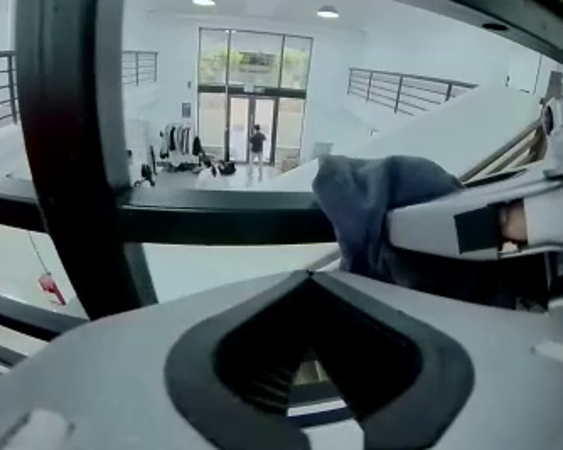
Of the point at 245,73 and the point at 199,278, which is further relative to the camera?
the point at 245,73

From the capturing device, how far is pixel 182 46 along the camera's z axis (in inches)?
226.35

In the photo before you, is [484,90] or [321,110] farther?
[321,110]

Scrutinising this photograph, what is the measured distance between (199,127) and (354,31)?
573.7cm

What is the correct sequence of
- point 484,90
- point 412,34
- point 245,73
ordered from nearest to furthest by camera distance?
point 484,90 < point 412,34 < point 245,73

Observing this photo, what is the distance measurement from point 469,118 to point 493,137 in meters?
0.375

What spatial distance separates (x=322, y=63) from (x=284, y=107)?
1850 millimetres

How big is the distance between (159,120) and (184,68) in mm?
1781

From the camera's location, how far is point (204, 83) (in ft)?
21.775

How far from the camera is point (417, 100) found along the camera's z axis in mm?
3855

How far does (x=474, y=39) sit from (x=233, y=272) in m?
4.321

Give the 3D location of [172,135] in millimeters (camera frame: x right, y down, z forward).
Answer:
(-3302, -2506, 6962)

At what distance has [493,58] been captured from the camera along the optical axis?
220.8 cm

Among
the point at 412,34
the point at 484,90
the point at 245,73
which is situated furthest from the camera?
the point at 245,73

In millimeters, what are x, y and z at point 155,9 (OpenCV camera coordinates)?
(-3552, -5389, 4743)

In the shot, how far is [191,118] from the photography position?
7.013 metres

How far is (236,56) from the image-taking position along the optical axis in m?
6.294

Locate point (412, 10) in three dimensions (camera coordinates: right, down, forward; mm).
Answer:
(2620, -4080, 3401)

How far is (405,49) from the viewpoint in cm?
397.4

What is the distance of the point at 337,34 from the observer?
232.36 inches

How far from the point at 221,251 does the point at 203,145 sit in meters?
6.557

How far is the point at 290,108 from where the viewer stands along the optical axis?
24.143 feet
